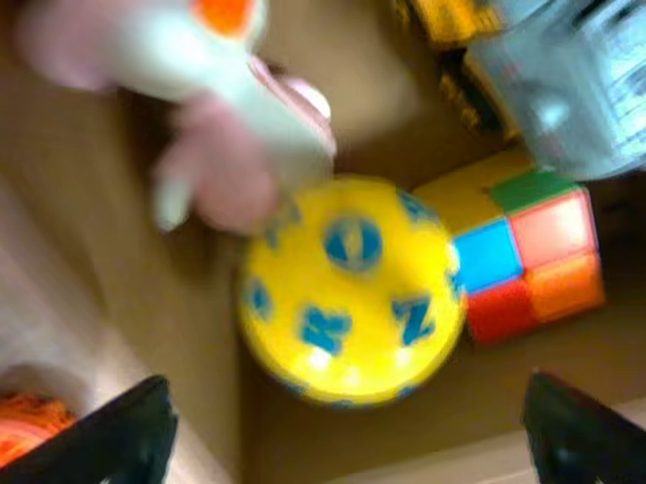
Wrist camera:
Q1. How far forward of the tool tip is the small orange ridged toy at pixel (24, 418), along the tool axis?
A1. 9.4 cm

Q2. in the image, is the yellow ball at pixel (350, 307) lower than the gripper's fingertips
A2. No

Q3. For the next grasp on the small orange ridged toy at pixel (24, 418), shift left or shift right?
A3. Left

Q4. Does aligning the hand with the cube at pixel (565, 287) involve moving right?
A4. Yes

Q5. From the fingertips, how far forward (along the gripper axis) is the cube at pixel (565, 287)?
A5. 6.3 cm

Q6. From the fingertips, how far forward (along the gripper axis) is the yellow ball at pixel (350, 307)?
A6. 4.3 cm

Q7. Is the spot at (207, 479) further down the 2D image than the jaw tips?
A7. Yes

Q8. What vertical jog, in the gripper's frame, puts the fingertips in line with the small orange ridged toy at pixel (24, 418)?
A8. 11.3 cm down

